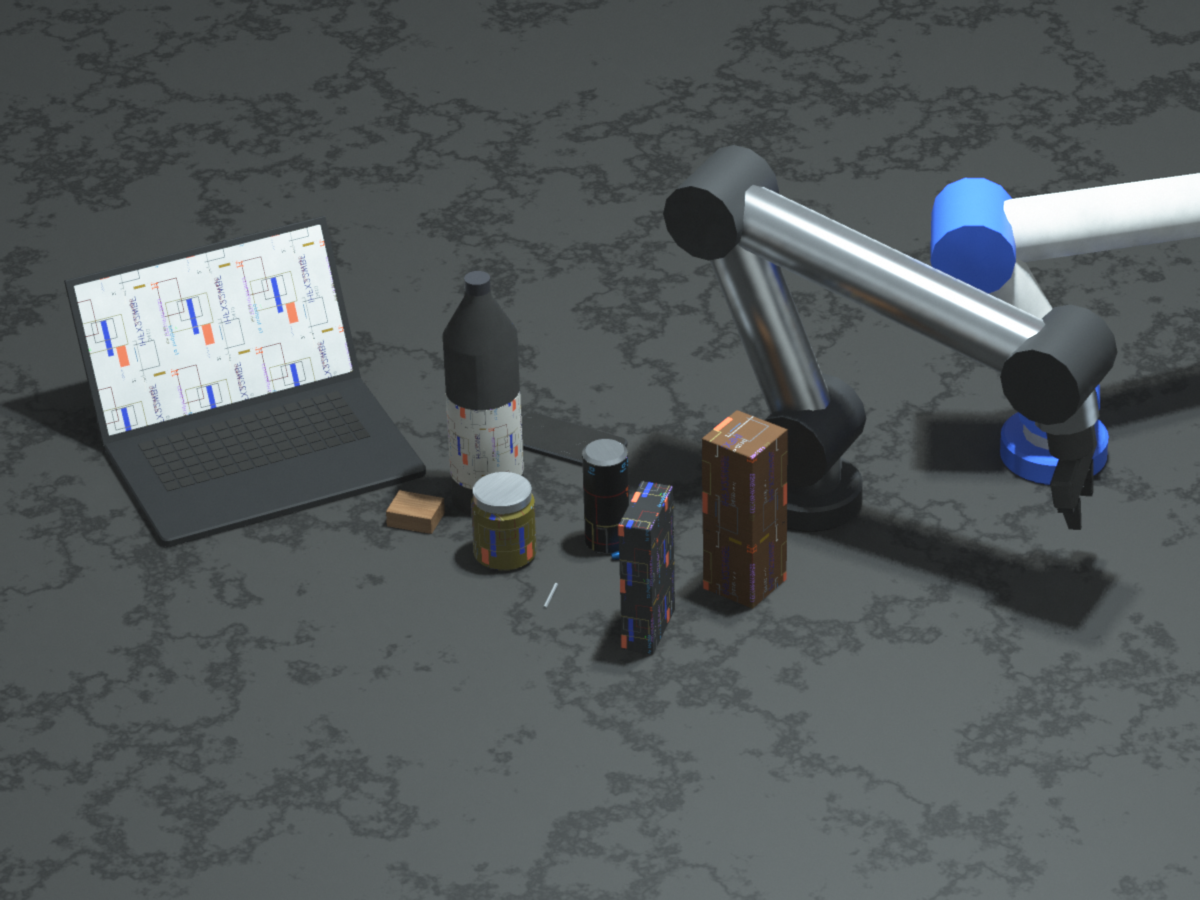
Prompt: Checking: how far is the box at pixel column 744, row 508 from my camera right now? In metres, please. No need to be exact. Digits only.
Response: 4.2

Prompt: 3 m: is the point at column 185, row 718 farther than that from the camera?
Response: yes

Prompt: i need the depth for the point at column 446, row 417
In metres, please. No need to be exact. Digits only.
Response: 4.7

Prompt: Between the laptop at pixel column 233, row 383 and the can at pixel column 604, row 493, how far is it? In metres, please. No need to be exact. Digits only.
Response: 0.6

